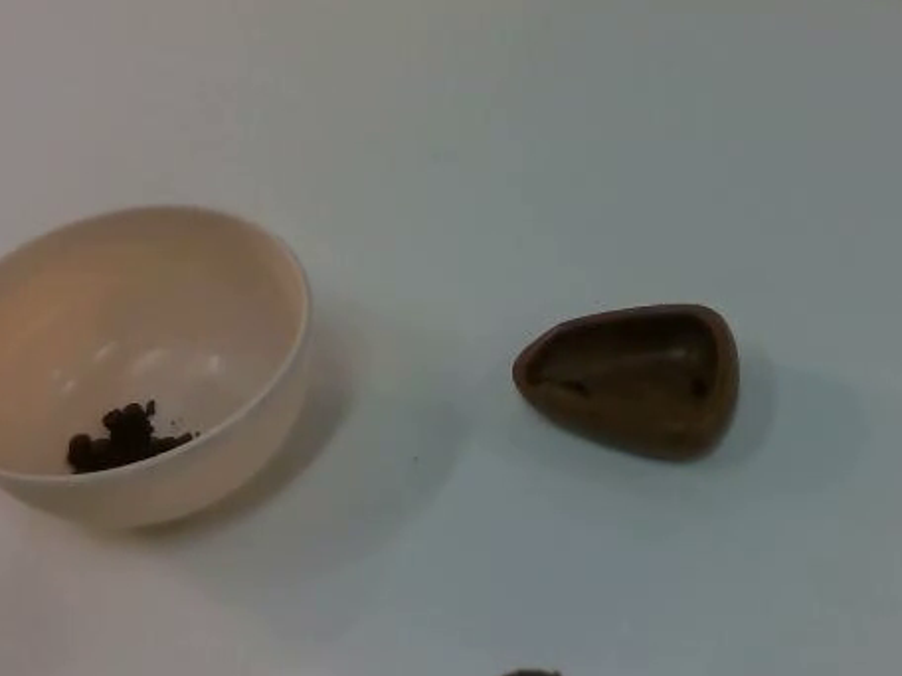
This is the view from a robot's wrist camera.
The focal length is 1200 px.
(1) To move the cup toward the middle of the image, do I slide it right or left?
Solution: left
(2) If the bowl located at (143, 364) were pushed directly toward the centre of the photo, which way would it move in the image, left or right?
Solution: right
(3) Which way does the cup travel if it's shoved outward, away from the photo's middle, left or right?
Solution: right
